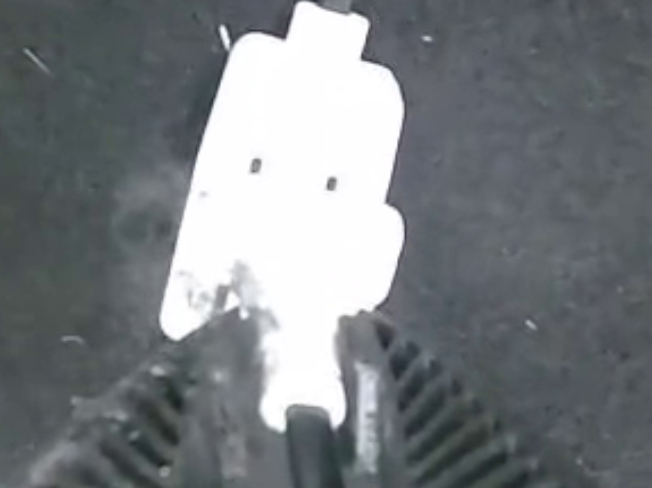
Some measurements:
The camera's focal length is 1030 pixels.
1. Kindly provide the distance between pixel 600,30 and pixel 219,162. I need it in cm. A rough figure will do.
6 cm
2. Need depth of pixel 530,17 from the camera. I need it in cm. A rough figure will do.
16 cm
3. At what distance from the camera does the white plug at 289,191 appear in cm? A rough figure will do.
15 cm
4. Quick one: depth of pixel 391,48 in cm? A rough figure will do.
16 cm
